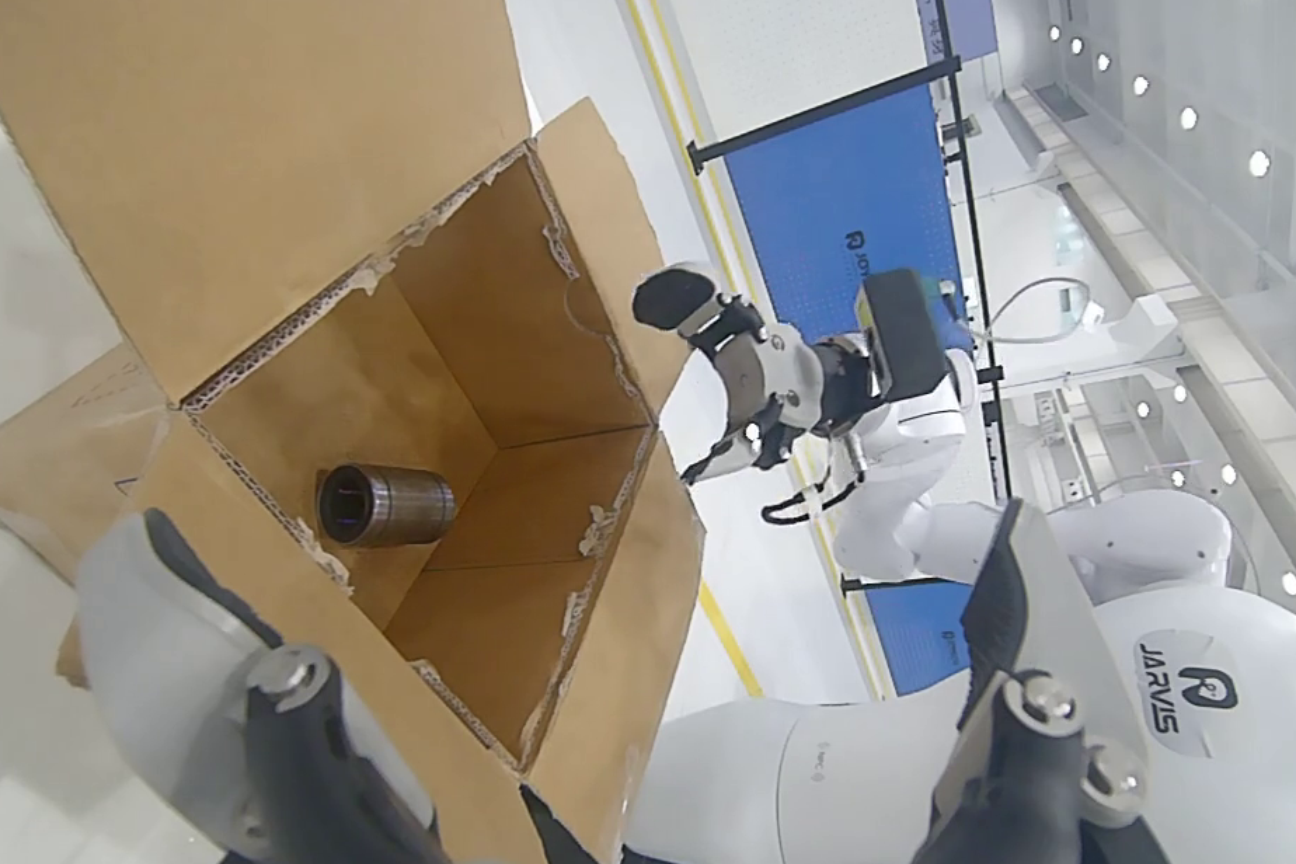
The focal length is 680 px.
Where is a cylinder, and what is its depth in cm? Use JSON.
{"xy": [362, 504], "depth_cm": 41.5}
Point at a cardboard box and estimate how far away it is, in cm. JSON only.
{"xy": [268, 124], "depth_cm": 21.6}
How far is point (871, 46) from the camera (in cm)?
254.1
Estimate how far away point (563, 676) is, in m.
0.37
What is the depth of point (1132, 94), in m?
6.31
